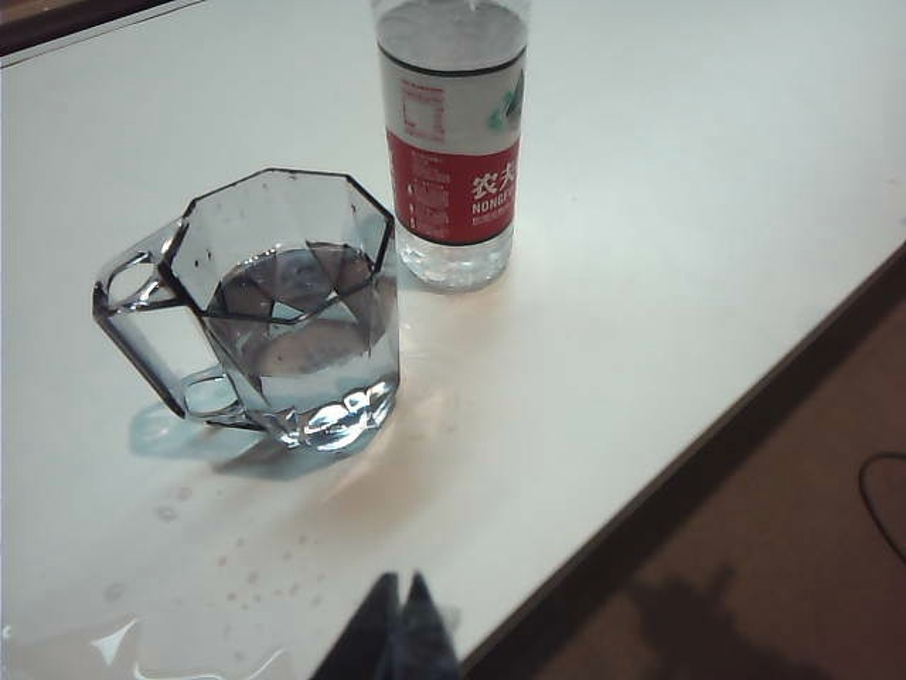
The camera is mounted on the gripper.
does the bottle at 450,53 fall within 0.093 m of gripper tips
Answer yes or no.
no
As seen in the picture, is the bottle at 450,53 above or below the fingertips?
above
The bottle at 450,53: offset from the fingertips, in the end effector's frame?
right by 0.001 m, up by 0.055 m, forward by 0.221 m
